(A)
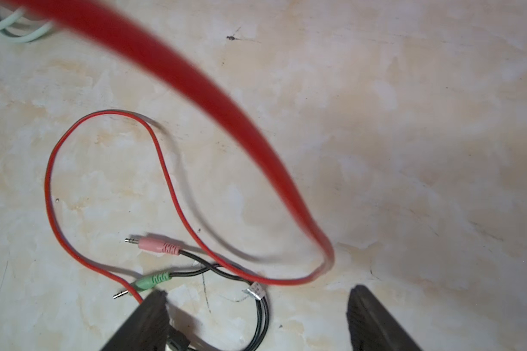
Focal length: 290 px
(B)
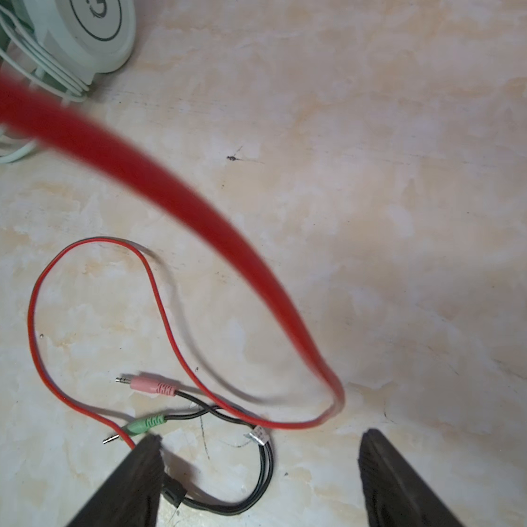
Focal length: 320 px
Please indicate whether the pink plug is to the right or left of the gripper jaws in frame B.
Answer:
left
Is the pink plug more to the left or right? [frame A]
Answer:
left
